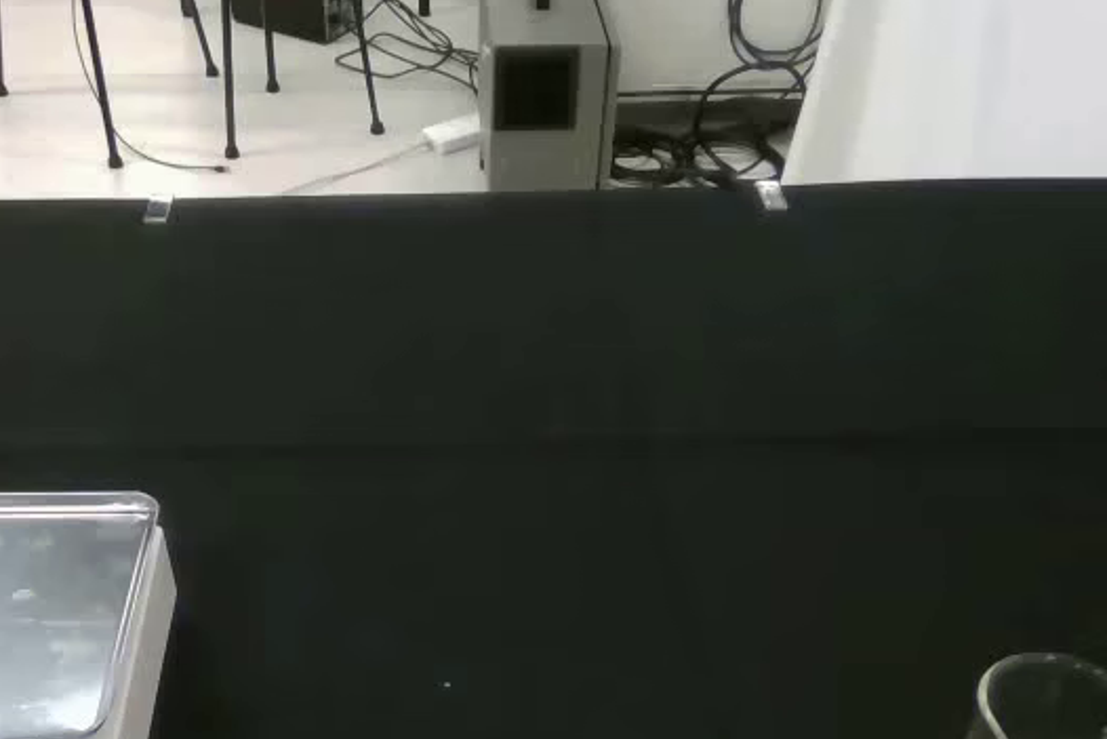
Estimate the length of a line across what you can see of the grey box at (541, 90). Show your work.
True span ≈ 22.6 cm
Edges: (480, 90), (615, 90)
Span in pixels = 615 − 480 = 135 px
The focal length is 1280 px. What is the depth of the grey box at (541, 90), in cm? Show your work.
Distance from the camera = focal length × true span / span in pixels = 1280 × 22.6 / 135 = 214.3 cm
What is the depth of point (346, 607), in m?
0.700
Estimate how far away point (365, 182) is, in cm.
250.1
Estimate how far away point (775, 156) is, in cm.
264.1
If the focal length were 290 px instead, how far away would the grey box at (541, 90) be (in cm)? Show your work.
Distance from the camera = focal length × true span / span in pixels = 290 × 22.6 / 135 = 48.5 cm
